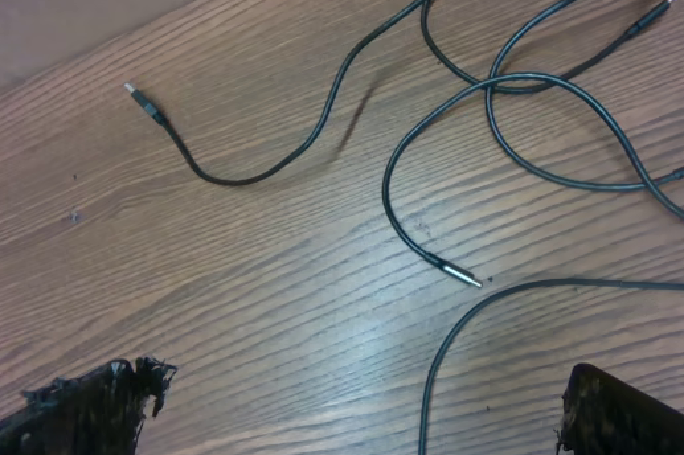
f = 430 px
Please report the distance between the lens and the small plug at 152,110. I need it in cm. 37.4
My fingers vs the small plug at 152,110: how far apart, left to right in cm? left by 18.3
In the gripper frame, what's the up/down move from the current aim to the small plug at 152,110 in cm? up by 0.8
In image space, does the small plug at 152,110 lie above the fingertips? yes
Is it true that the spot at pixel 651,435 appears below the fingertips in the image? yes
